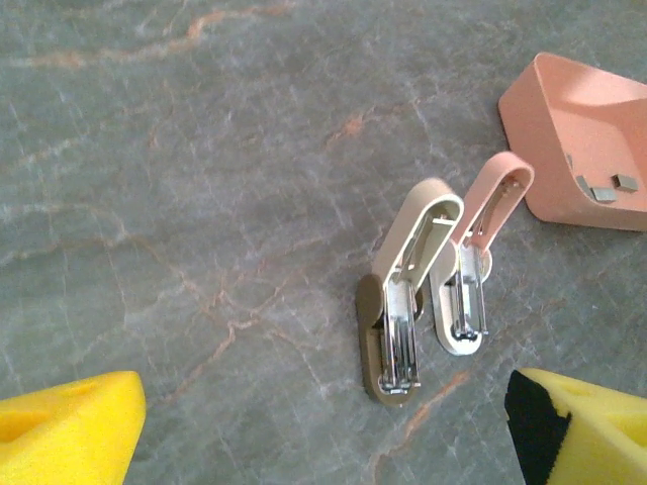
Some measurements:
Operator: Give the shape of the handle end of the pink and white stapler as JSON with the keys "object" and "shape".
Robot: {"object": "handle end of the pink and white stapler", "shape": "rounded"}
Operator: What's the range from the camera to the pink tray seen at (536, 111)? A rough figure will do.
Robot: Roughly 29cm.
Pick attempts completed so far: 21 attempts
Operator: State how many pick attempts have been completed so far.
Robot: 21 attempts
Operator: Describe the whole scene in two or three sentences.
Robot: Two open staplers, one beige and brown and the other pink and white, rest on a grey-green marbled surface with white and rusty veins. To their upper right is a pink container holding a few small grey metallic pieces. Yellow gripper fingers reach in from the lower left and lower right corners.
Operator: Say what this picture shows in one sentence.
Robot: Two open staplers lie side by side on a grey marbled surface near a pink container, with yellow gripper fingers at the bottom corners.
Operator: the depth at the spot at (406, 36)? A rough figure will do.
Robot: Roughly 32cm.
Operator: Could you estimate how far the pink stapler seen at (473, 273) is from the camera? A rough figure will do.
Robot: Roughly 23cm.
Operator: Checking: how far is the spot at (625, 451) from my camera right now? A rough figure will do.
Robot: Roughly 6cm.
